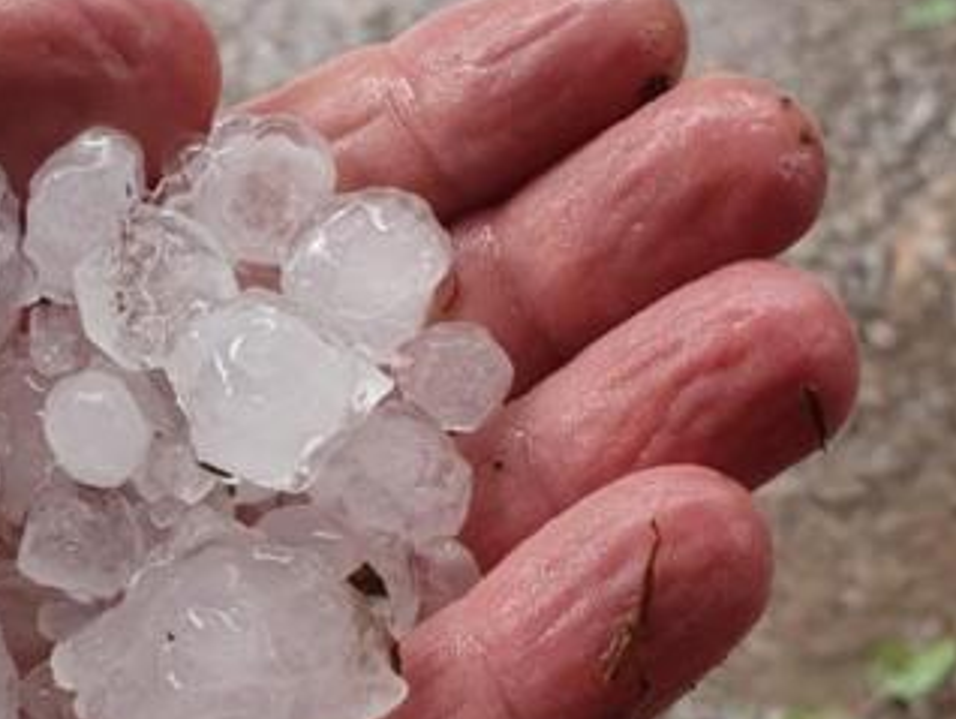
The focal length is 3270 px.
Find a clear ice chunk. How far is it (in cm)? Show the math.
Location: (226, 666)
Endpoints: (76, 696), (386, 636)
Size in the image = √((386 - 76)² + (696 - 636)²) = 316 px
Real size ≈ 2.7 cm
Depth = focal length × real size / size in the image = 3270 × 2.7 / 316 = 27.9 cm
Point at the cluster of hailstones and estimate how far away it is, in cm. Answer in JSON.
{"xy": [130, 533], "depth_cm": 29.3}
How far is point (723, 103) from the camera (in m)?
0.305
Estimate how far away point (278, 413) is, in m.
0.289
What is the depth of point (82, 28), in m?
0.306
